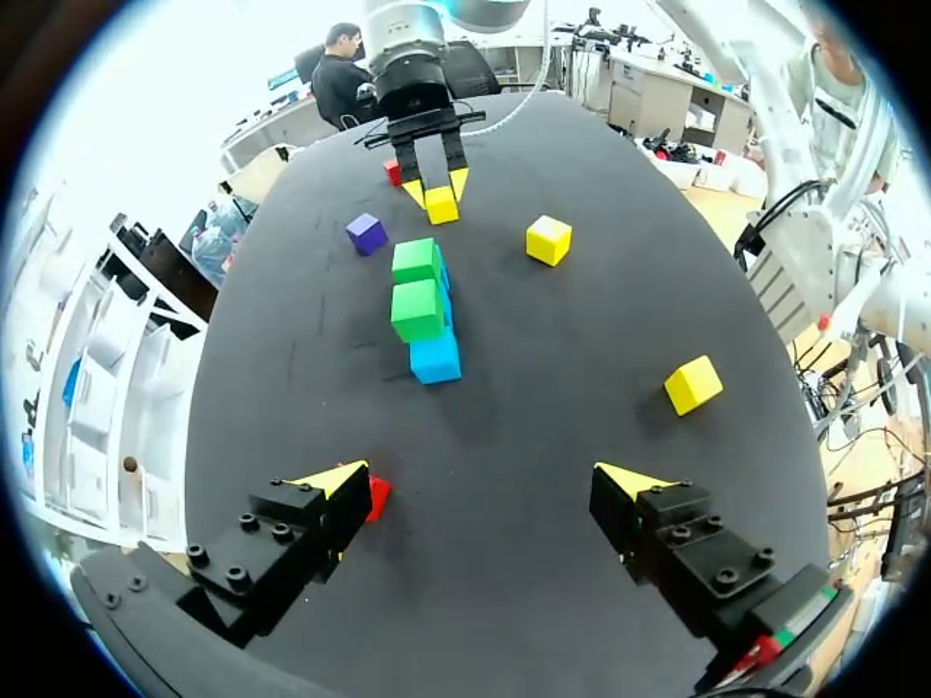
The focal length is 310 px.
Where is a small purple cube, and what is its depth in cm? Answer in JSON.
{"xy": [367, 233], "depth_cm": 28.5}
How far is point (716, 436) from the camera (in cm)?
18.2
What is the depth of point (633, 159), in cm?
35.4
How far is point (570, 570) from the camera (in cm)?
15.9
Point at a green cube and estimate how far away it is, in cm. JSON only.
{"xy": [418, 320], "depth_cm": 19.1}
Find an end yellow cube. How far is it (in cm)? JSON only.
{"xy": [441, 199], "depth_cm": 28.8}
